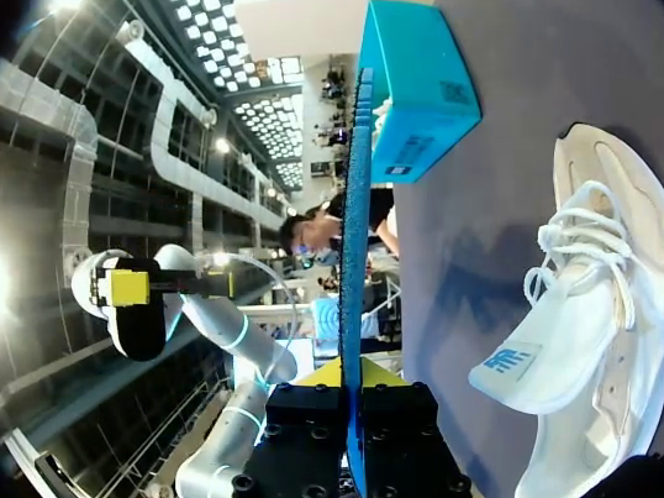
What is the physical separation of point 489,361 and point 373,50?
647 millimetres

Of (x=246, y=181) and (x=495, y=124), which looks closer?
(x=495, y=124)

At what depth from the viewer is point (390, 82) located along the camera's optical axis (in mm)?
300

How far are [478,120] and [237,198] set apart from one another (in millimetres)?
8650

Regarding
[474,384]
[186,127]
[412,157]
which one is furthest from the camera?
[186,127]

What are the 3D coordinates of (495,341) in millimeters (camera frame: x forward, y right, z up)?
(312, 241, -136)

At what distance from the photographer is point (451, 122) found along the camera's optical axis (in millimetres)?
330

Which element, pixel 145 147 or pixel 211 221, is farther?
pixel 211 221

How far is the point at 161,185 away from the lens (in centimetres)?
538.3

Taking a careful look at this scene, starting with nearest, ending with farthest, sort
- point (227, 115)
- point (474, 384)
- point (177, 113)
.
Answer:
point (474, 384)
point (177, 113)
point (227, 115)

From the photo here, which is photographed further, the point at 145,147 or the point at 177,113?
the point at 177,113

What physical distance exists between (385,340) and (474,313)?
10.688 feet

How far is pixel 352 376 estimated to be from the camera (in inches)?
3.45

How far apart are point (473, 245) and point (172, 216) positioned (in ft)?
23.547

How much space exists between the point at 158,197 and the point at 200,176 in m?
1.590

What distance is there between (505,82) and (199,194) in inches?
303.90

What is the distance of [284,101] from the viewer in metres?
7.114

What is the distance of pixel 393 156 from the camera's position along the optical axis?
47.3cm

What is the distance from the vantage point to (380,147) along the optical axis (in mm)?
434

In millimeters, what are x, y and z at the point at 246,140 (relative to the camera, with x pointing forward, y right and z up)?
(8120, -3008, 3763)

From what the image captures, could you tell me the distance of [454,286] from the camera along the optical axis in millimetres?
458

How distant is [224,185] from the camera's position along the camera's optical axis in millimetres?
7614

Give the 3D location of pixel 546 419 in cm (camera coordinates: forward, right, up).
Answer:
(10.9, 15.4, -12.3)
